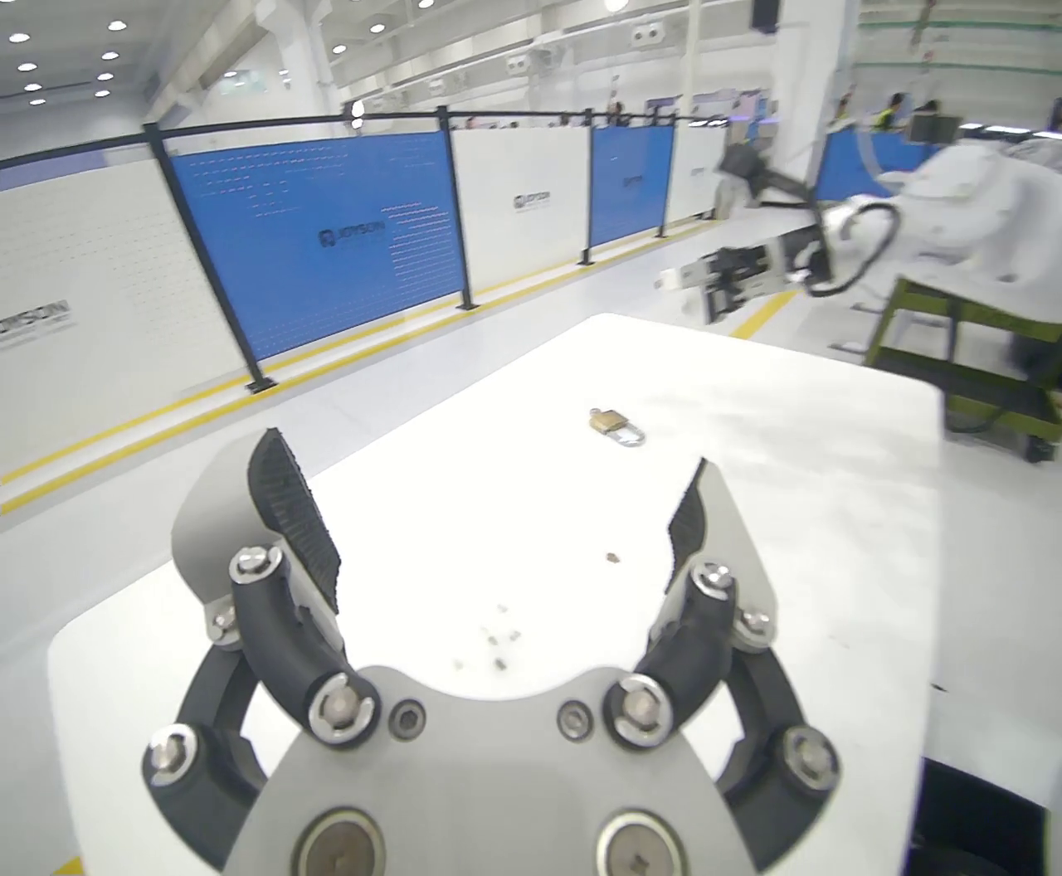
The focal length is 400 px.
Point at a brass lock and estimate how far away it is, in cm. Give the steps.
Position in the image: (610, 424)
Edge pixels: (590, 412), (643, 442)
Size in pixels = sqrt((643 - 590)^2 + (442 - 412)^2) = 61 px
Actual size ≈ 8.5 cm
Depth = focal length * actual size / size in pixels = 400 * 8.5 / 61 = 55.7 cm
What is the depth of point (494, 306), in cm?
288.9
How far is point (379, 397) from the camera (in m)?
1.96
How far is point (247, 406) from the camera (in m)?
1.94
